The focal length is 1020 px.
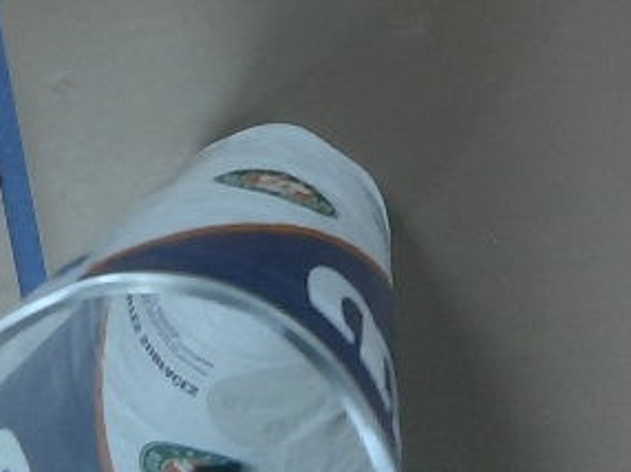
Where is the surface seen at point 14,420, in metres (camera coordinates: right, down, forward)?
(-0.056, 0.034, 0.200)

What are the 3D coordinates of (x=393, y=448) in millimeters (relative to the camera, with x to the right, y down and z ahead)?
(12, 33, 160)

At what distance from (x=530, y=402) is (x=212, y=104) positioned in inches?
6.09

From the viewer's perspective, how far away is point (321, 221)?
0.704ft

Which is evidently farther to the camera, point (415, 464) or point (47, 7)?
point (415, 464)

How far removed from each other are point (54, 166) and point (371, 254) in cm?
16.5

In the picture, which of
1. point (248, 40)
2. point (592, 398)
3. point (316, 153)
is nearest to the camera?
point (316, 153)

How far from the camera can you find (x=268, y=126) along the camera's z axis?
347 millimetres

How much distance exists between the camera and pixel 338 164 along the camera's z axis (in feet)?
1.074

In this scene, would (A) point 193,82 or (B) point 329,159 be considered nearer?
(B) point 329,159

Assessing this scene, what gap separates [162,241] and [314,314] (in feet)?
0.112

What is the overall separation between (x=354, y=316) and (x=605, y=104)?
20.0 centimetres

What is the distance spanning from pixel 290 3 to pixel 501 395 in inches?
6.22

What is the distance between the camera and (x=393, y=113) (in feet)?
1.141

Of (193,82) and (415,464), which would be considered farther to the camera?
(415,464)

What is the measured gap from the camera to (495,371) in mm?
367

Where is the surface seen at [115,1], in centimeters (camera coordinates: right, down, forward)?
(-6.7, -7.9, 34.4)

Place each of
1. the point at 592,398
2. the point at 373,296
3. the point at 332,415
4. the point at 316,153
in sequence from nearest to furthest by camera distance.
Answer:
the point at 373,296 < the point at 332,415 < the point at 316,153 < the point at 592,398

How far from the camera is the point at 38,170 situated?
358mm

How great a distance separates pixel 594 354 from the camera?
14.32 inches

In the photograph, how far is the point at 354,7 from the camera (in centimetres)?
34.0

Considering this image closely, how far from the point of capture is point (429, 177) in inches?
13.87
